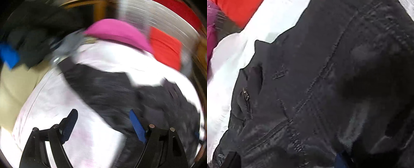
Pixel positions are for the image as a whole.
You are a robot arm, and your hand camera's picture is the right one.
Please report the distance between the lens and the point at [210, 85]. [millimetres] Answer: 544 mm
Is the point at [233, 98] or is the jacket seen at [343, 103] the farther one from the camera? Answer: the point at [233, 98]
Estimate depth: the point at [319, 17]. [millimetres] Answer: 188 mm
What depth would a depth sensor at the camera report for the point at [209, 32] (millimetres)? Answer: 699 mm
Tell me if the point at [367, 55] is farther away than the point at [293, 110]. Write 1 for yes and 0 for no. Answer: 0
